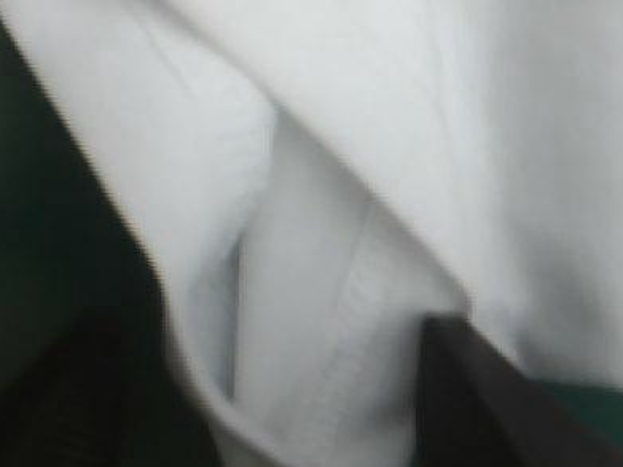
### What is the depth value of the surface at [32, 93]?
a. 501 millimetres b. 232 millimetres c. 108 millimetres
c

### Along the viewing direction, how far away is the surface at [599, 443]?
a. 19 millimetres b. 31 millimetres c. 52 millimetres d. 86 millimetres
d

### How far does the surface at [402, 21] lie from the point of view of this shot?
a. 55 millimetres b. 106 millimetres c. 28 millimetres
b

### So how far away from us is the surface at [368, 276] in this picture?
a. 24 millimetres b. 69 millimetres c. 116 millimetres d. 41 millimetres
c

